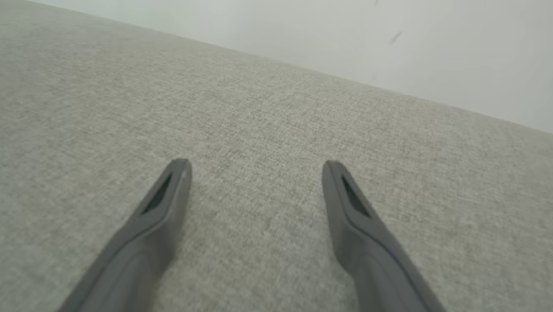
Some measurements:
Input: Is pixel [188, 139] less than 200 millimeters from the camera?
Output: yes
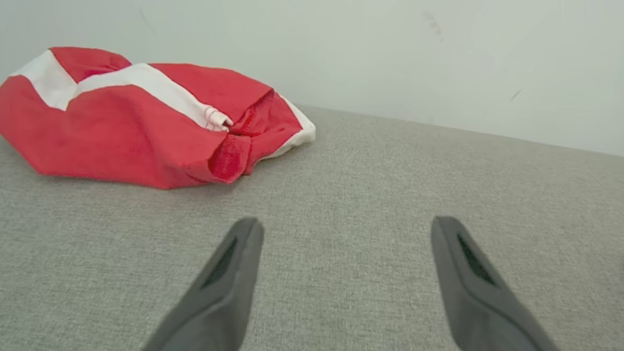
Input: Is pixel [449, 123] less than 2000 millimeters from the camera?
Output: yes
